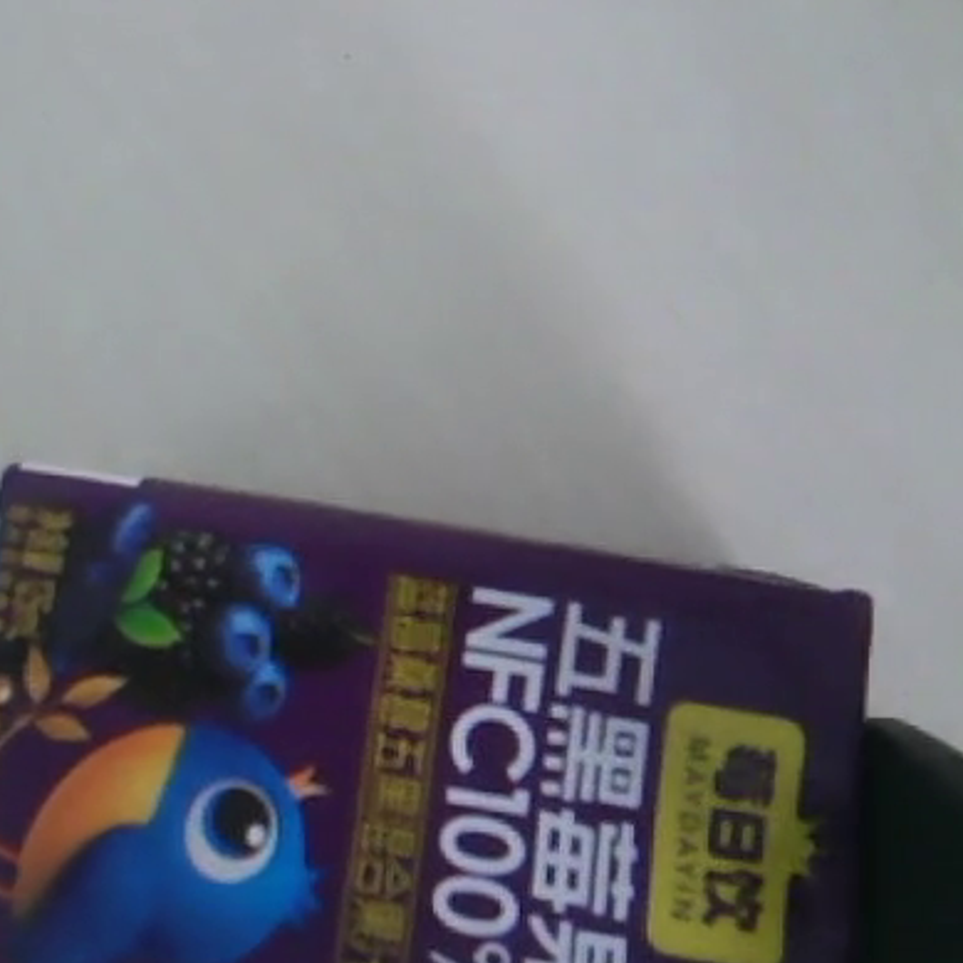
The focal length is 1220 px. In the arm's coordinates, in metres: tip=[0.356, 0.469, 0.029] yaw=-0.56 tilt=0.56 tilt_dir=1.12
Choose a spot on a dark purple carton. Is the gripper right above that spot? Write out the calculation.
Dark purple carton: at (389, 800)
Going straight down, the gripper lands at: (329, 799)
Offset right in the image ≈ 0.006 m
Offset up in the image ≈ 0.000 m
Image right, in the arm's axes = (cos(yaw), sin(yaw)) = (cos(-0.56), sin(-0.56)) = (0.847, -0.531)
Image up, in the arm's axes = (-sin(yaw), cos(yaw)) = (0.531, 0.847)
Move = offset right × image right + offset up × image up = 0.006 × (0.847, -0.531) + 0.000 × (0.531, 0.847) = (0.005, -0.003) m
Goal = tip + move = (0.356, 0.469) + (0.005, -0.003) = (0.361, 0.466) m
Length of the move = √(0.005² + (-0.003)²) = 0.006 m
Lined up (within 0.02 m)? 0.006 < 0.02, so yes
